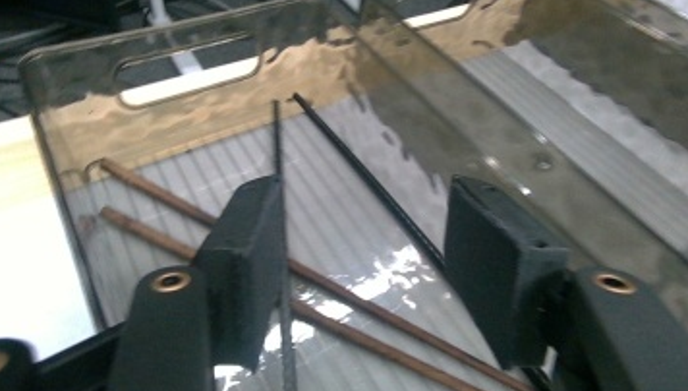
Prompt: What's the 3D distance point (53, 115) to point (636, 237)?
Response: 264 mm.

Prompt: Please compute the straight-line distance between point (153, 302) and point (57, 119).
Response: 191 mm.

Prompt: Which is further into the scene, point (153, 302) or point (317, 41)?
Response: Point (317, 41).

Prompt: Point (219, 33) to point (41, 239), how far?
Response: 140 mm.

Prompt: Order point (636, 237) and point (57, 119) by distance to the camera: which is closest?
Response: Point (636, 237).

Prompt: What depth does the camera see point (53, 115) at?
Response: 197 mm.

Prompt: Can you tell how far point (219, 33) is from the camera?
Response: 220 mm.

